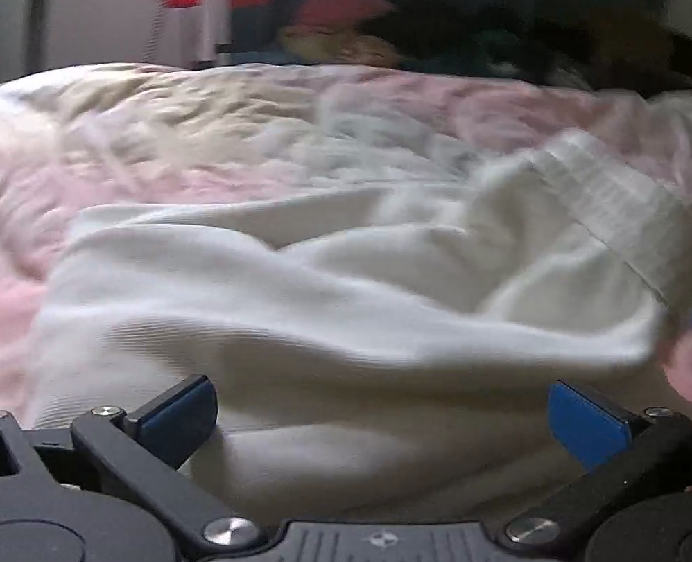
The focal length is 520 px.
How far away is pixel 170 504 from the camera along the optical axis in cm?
6.9

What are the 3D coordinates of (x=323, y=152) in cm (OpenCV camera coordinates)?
(-2.3, -12.4, 49.6)

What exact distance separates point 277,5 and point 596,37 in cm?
110.2

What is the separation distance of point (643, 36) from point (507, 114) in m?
1.284

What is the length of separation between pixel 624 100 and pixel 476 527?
803 mm

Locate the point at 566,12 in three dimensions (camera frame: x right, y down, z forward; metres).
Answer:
(0.798, -0.981, 1.595)

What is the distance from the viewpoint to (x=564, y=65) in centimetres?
147.3

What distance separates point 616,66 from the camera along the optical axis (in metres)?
1.421

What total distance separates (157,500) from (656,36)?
6.295 feet

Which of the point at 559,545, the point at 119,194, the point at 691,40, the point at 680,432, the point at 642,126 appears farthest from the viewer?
the point at 691,40

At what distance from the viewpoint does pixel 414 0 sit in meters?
1.434

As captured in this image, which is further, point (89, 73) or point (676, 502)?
point (89, 73)

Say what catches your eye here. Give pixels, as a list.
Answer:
- cream knit garment (351,300)

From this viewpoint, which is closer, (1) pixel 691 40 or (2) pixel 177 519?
(2) pixel 177 519

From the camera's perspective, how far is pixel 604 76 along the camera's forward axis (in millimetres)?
1427

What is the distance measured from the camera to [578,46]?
63.46 inches

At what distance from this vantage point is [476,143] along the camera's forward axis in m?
0.556

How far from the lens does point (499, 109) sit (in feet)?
2.030
